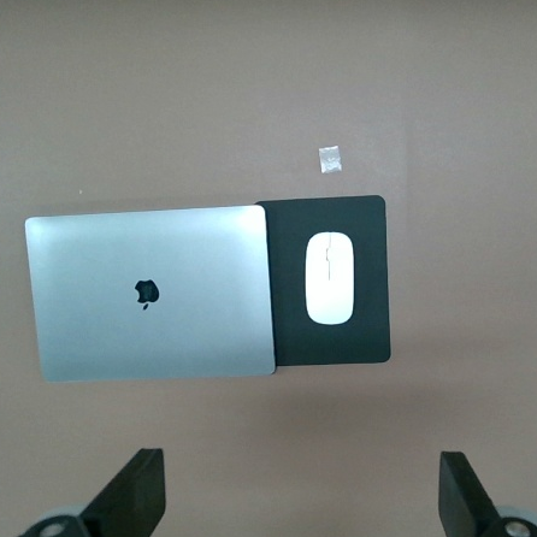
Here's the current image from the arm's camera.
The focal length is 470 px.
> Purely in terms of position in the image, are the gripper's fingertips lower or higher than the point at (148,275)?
The gripper's fingertips are lower in the image.
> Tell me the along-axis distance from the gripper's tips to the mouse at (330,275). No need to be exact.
42 centimetres more.
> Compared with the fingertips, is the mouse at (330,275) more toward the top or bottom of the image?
The mouse at (330,275) is closer to the top edge than the fingertips.
